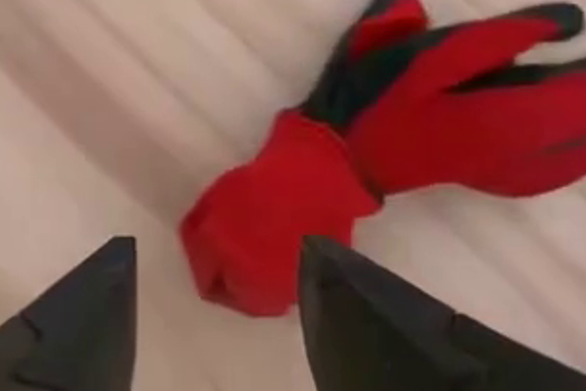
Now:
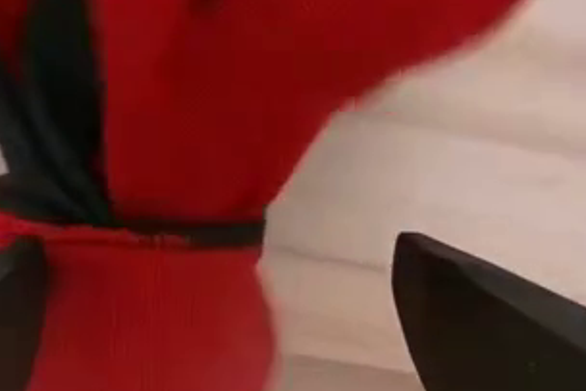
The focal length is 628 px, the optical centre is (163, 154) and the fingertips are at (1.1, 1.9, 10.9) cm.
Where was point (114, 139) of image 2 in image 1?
[362, 121]
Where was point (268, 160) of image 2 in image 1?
[407, 176]
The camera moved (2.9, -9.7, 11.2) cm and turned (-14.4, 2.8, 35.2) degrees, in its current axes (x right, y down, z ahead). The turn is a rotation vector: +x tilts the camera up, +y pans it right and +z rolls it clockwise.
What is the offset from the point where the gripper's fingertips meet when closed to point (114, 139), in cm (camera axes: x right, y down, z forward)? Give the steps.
In image 1: (362, 121)
Lens distortion: small
Corrected for the turn = (362, 121) rotated by (14.4, -2.8, -35.2) degrees = (236, -140)
Shift in y = -140 - 139 = -279 px
Pixels from centre = -140 - 154 = -294 px
Depth = (focal length * move down - pixels from centre * move ahead) / shift = (628 * (-9.7) - (-294) * 11.2) / (-279) = (-6091.6 - (-3292.8)) / (-279) = -2798.8 / (-279) = 10.0 cm
Right of the camera = (x - centre x) * depth / focal length = (114 - 163) * 10.0 / 628 = -0.8 cm
Down from the camera = (y - centre y) * depth / focal length = (139 - 154) * 10.0 / 628 = -0.2 cm
Offset = (right, down, depth) - fingertips = (-0.8, -0.2, 10.0) - (1.1, 1.9, 10.9) = (-1.9, -2.1, -0.9) cm
Between the fingers? no
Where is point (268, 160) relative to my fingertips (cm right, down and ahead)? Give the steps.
In image 1: (407, 176)
Lens distortion: small
Corrected for the turn = (407, 176) rotated by (14.4, -2.8, -35.2) degrees = (304, -116)
Shift in y = -116 - 160 = -276 px
Pixels from centre = -116 - 154 = -270 px
Depth = (focal length * move down - pixels from centre * move ahead) / shift = (628 * (-9.7) - (-270) * 11.2) / (-276) = (-6091.6 - (-3024)) / (-276) = -3067.6 / (-276) = 11.1 cm
Right of the camera = (x - centre x) * depth / focal length = (268 - 163) * 11.1 / 628 = 1.9 cm
Down from the camera = (y - centre y) * depth / focal length = (160 - 154) * 11.1 / 628 = 0.1 cm
Offset = (right, down, depth) - fingertips = (1.9, 0.1, 11.1) - (1.1, 1.9, 10.9) = (0.8, -1.8, 0.2) cm
Between the fingers? maybe
